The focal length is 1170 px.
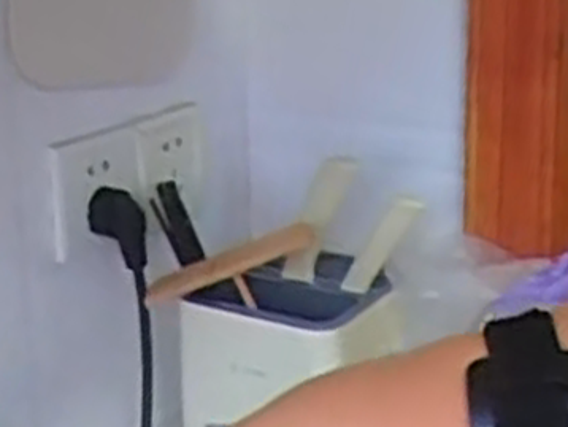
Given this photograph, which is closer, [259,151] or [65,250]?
[65,250]

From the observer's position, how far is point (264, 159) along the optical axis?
3.387ft

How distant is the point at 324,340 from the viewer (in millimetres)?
818

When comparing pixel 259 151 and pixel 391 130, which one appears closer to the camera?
pixel 391 130

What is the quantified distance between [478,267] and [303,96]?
0.196m

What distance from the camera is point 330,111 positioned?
92.6cm

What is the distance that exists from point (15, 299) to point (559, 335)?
0.539 meters

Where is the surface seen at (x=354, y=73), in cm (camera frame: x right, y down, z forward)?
(5.3, -10.6, 89.2)

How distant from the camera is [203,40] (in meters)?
0.927

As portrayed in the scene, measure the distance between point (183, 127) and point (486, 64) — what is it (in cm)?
24.0

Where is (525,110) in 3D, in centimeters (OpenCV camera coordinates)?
(17.0, -7.3, 84.2)

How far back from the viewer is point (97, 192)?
83.2 centimetres

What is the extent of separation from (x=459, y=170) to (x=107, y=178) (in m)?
0.260

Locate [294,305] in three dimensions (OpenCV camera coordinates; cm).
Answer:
(0.7, 6.6, 85.3)

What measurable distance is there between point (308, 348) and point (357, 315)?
41 mm

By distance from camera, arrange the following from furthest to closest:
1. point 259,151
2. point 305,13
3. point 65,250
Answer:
point 259,151
point 305,13
point 65,250

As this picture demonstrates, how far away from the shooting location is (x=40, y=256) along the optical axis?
0.812 meters

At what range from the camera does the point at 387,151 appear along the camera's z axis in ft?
3.050

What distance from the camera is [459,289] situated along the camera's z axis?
2.769 ft

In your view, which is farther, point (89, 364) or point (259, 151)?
point (259, 151)

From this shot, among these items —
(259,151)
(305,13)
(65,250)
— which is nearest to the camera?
(65,250)

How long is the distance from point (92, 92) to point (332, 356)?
0.815 feet

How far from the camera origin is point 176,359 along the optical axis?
34.50 inches
